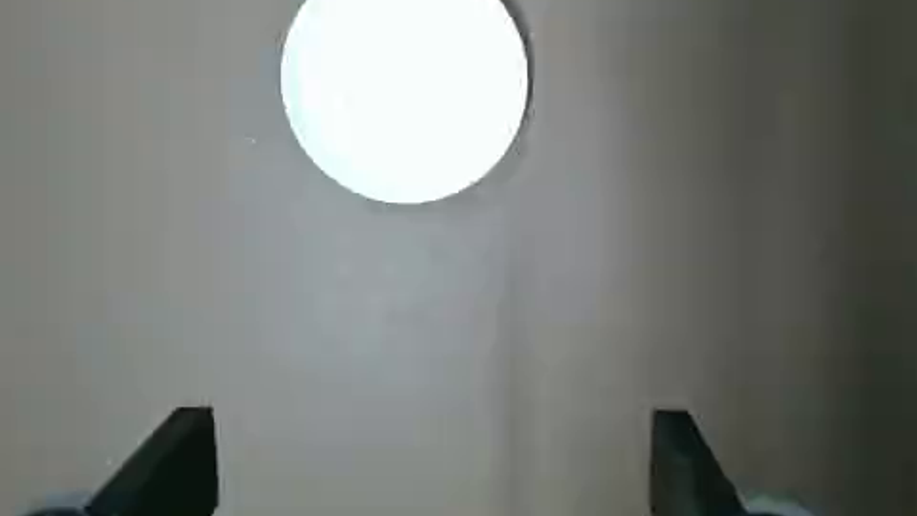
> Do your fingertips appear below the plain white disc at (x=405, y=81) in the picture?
yes
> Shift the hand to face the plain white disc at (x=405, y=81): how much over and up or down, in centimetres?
left: 5.3 centimeters, then up: 7.4 centimeters
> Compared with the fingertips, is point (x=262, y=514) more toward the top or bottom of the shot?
bottom
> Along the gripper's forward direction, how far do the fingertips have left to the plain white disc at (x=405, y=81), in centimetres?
42.2 centimeters
